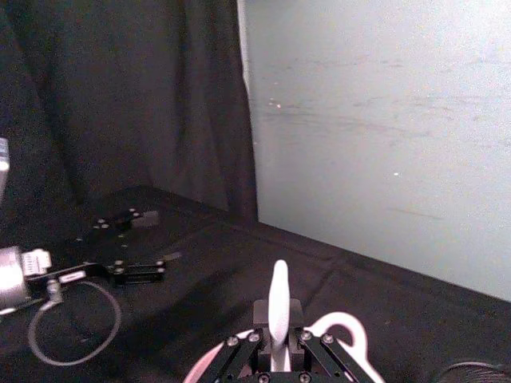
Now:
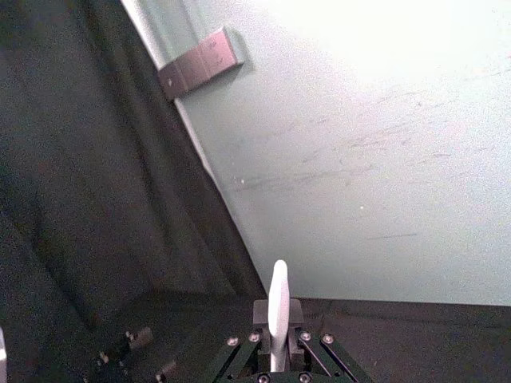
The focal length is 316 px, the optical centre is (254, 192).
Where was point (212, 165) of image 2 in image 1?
[252, 78]
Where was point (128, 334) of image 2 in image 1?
[132, 211]
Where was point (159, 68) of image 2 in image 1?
out of view
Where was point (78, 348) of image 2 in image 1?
[63, 215]
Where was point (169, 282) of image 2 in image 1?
[169, 184]
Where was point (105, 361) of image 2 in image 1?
[104, 228]
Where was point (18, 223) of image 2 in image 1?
[30, 61]
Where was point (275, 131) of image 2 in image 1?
[337, 60]
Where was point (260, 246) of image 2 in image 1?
[271, 180]
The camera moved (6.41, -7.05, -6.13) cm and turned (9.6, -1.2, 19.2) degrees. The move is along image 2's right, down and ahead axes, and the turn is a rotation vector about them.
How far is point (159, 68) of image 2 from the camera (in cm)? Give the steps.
Match in image 1: out of view, so can't triangulate
Depth by eye ≈ 90.1 cm
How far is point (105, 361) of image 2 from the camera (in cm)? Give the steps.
Match in image 1: (104, 228)
Lens distortion: small
Without the rotation = (104, 228) rotated by (-9.6, 1.2, -19.2) degrees = (135, 331)
Disparity in x = 135 - 105 = 30 px
Pixels from centre = 135 - 254 = -119 px
Depth = (focal length * move right - pixels from centre * move ahead) / disparity = (316 * 6.41 - (-119) * (-6.13)) / 30 = (2025.56 - 729.47) / 30 = 1296.09 / 30 = 43.2 cm
